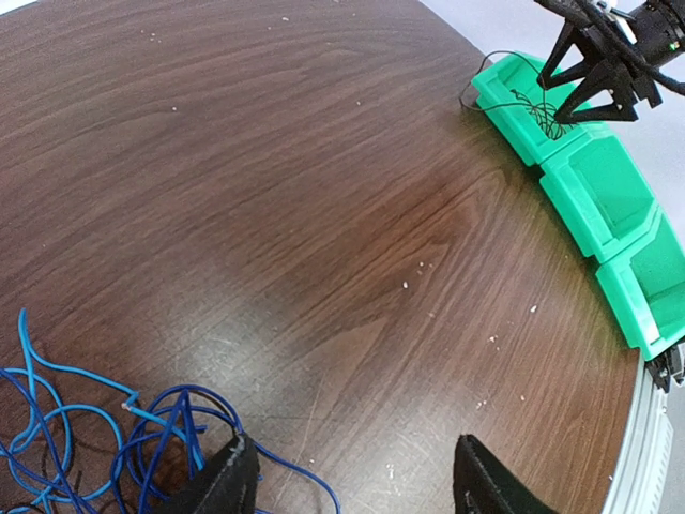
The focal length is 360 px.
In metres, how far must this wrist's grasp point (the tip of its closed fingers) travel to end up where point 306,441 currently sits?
0.075

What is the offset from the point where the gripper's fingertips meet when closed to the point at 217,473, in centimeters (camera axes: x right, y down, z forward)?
(-3.2, -0.6, -2.4)

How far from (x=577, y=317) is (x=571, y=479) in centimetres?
14.7

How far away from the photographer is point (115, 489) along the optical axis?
111 mm

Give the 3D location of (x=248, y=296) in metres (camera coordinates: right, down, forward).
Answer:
(-0.052, 0.014, 0.177)

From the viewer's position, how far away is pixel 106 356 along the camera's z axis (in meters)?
0.135

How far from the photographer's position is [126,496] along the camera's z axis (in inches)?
4.46

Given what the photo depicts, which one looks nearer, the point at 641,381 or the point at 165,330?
the point at 165,330

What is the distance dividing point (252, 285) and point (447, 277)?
0.130 meters

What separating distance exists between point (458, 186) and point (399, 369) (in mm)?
166

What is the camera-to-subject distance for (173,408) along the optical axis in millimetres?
126

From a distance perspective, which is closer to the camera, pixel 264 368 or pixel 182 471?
pixel 182 471

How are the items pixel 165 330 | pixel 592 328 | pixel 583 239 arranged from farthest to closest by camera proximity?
pixel 583 239, pixel 592 328, pixel 165 330

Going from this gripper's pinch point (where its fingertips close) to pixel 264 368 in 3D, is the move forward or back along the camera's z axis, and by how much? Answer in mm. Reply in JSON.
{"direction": "forward", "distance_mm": 72}

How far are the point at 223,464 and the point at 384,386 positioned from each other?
12.4cm

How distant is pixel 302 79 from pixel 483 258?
0.667 feet

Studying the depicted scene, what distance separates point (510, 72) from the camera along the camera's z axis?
0.353m

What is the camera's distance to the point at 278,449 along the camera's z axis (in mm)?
151

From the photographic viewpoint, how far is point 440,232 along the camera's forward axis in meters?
0.254

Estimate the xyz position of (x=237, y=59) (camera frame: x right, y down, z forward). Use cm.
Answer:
(-9.3, -16.7, 24.8)

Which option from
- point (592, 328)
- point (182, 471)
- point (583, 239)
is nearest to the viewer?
point (182, 471)

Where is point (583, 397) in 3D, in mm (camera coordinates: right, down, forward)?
(198, 111, 251)

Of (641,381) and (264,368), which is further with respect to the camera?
(641,381)

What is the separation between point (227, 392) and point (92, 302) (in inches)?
3.11

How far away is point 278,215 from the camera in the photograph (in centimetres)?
20.4

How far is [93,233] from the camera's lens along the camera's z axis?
0.153 meters

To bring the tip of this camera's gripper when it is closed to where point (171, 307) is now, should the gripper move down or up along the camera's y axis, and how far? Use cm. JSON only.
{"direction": "up", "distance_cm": 3.4}
